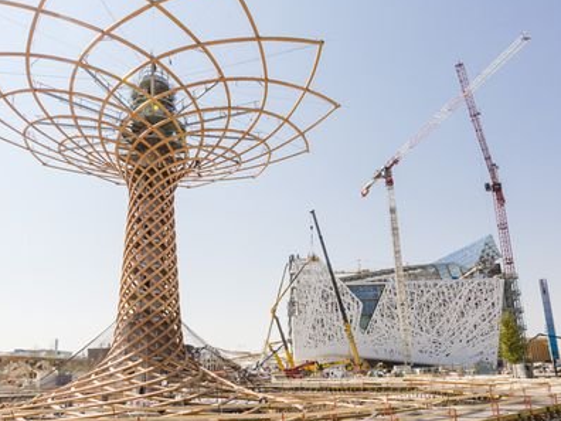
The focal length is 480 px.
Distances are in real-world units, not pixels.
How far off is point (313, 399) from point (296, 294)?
59.0 m

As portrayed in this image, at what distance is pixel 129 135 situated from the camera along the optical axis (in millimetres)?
17726

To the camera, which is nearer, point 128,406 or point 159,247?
point 128,406

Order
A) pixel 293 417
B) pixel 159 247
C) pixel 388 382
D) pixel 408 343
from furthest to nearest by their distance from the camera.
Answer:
pixel 408 343 > pixel 388 382 > pixel 159 247 > pixel 293 417

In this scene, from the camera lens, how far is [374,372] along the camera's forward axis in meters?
51.8

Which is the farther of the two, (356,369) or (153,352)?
(356,369)

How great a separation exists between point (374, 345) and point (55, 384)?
41.9 m

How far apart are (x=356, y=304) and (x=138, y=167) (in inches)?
2202

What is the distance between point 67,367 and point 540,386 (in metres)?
49.0

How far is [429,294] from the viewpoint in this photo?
65.7m

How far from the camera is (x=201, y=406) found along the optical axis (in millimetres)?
14997

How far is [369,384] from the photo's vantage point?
34.7 m

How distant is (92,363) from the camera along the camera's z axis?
37.5 metres

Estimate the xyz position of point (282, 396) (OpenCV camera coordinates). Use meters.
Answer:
(0.05, 6.92, 18.20)

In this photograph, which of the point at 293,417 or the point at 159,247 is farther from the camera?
the point at 159,247

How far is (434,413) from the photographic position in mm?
14795

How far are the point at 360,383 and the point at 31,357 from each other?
59876mm

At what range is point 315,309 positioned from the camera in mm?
73128

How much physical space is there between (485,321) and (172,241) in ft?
174

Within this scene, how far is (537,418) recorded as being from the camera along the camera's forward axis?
1847 cm

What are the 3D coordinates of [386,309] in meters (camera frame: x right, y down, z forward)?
(14.57, 13.80, 68.51)

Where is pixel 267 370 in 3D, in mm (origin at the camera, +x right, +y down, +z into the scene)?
(-1989, 22298, 67752)

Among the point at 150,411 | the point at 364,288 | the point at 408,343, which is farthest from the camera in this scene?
the point at 364,288
